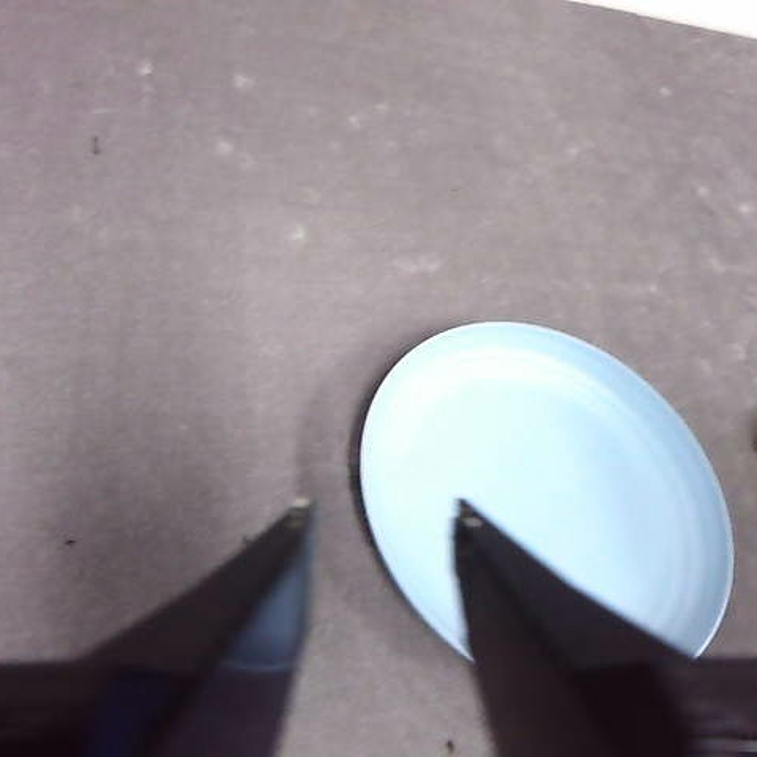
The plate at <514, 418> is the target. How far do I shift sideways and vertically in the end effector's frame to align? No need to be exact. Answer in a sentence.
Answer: You'd move 7 centimetres to the right and 9 centimetres down.
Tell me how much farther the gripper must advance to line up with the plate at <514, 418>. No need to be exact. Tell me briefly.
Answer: 25 centimetres from the fingertips.
